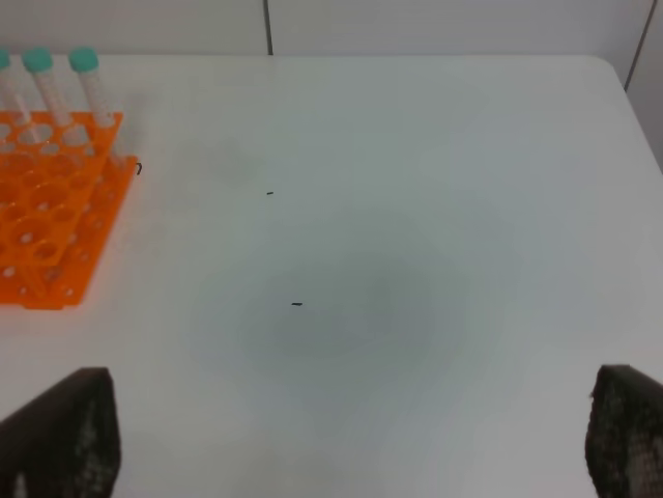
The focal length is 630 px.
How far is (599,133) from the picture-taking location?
0.604 m

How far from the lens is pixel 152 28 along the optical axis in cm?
69.6

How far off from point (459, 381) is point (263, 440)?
135 millimetres

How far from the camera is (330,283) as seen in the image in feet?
1.590

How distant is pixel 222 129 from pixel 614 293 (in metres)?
0.380

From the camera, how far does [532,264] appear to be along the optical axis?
49.5 centimetres

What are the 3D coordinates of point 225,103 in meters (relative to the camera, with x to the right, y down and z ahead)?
(-0.111, -0.150, 0.647)

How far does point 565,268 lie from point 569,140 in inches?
6.42

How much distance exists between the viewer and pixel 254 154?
59.1cm

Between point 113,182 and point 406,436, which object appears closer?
point 406,436

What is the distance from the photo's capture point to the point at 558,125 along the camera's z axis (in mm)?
613

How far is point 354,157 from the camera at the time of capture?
58.5 cm

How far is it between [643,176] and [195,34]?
47.8 cm

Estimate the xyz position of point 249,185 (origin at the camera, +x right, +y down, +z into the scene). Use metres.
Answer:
(-0.076, -0.058, 0.561)

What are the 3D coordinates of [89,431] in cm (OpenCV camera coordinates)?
(-3.9, 2.9, 10.2)

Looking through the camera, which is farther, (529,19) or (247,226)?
(529,19)

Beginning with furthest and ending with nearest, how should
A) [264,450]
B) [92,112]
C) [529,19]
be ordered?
1. [529,19]
2. [92,112]
3. [264,450]

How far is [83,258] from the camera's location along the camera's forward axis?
487mm

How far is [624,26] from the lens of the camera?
0.676 m

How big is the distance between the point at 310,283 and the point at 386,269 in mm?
61

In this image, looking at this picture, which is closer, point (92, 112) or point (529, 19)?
point (92, 112)

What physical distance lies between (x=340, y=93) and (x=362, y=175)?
0.130m

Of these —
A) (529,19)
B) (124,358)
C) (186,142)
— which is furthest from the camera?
(529,19)
